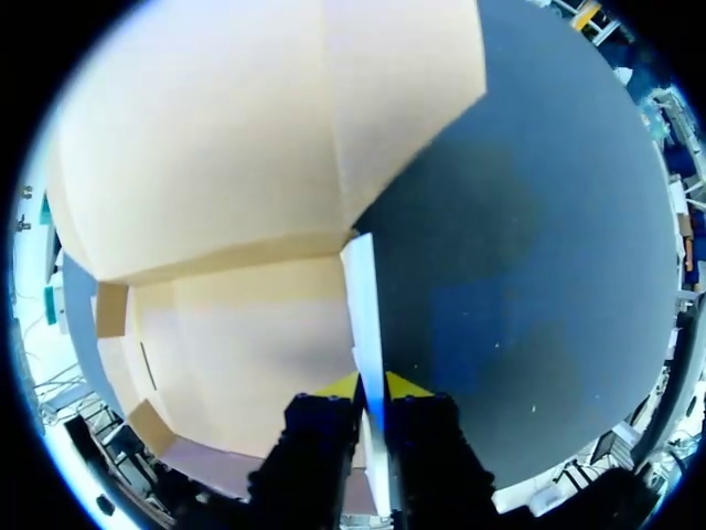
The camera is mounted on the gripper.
Q1. The brown cardboard box located at (221, 166) to point (468, 346), how far?
A1. 16.7 cm

Q2. Point (178, 320) to point (189, 402), how far?
A2. 6.6 cm

Q3. Point (505, 411) to point (492, 443), how far?
A3. 2.8 cm

Q4. Point (230, 177) to point (256, 250), how far?
A4. 4.6 cm

Q5. Report the depth value at point (505, 411).
A5. 10.8 cm

Q6. What's the camera depth reading for the brown cardboard box located at (221, 166)?
A6. 10.0 cm

